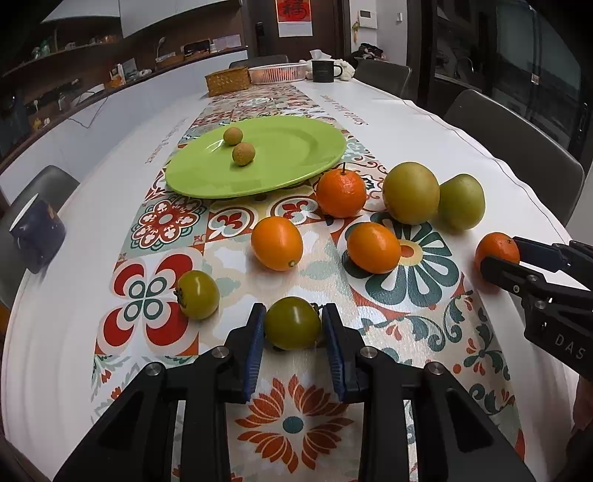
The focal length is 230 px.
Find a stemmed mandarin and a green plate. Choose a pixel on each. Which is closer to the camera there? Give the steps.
Stemmed mandarin: pixel (341, 193), depth ≈ 16.2 cm
Green plate: pixel (297, 148), depth ≈ 26.1 cm
Depths: 16.2 < 26.1
Closer to the camera: stemmed mandarin
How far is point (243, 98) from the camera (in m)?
0.56
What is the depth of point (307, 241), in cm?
17.0
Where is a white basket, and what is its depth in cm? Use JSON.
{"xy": [278, 72], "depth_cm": 68.5}
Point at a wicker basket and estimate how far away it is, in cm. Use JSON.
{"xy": [227, 80], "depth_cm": 65.4}
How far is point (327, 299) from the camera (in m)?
0.14
